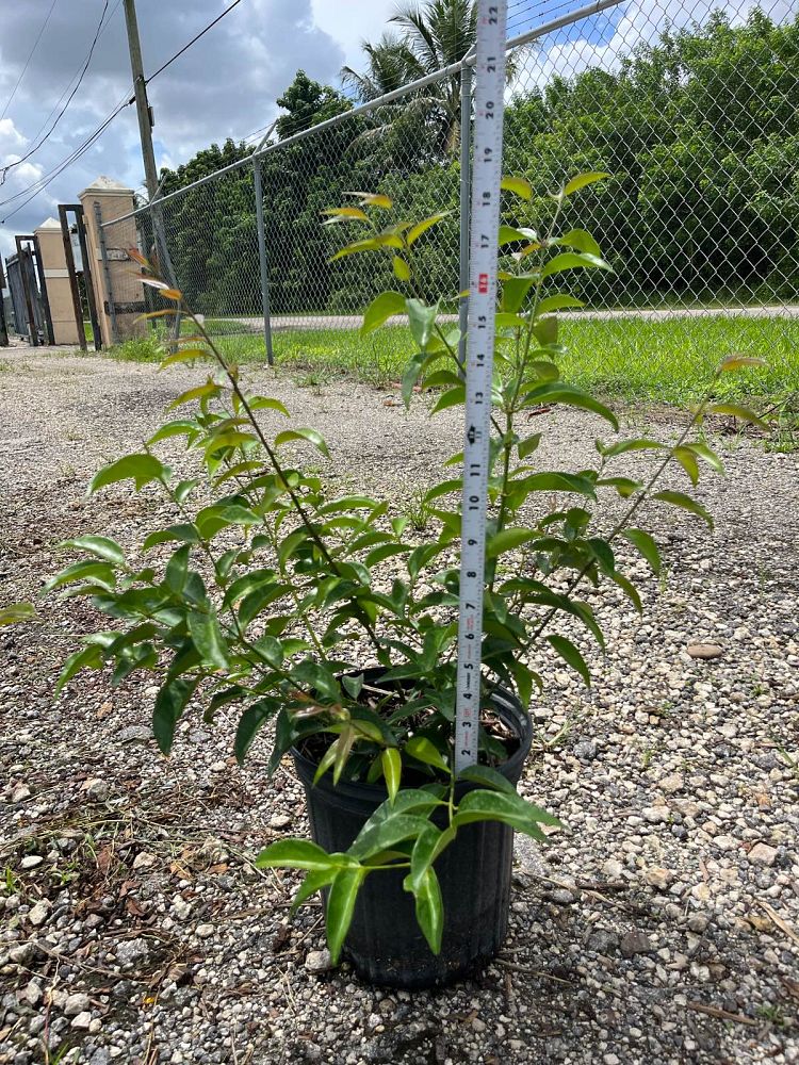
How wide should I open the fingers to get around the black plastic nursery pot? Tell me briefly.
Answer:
0.181 meters
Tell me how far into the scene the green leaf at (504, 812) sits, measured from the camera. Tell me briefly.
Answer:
0.746 meters from the camera.
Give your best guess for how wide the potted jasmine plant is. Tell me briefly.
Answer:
My estimate is 0.509 meters.
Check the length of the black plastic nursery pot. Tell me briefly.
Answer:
0.278 meters end to end.
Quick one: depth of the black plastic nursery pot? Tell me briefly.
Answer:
About 0.926 meters.
